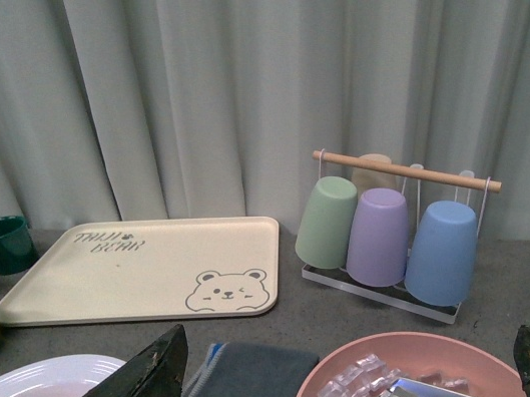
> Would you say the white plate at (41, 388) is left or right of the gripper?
Left
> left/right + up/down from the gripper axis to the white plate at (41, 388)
Left 28.5 centimeters, down 26.1 centimeters
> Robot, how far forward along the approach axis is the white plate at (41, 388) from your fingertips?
~20.1 centimeters
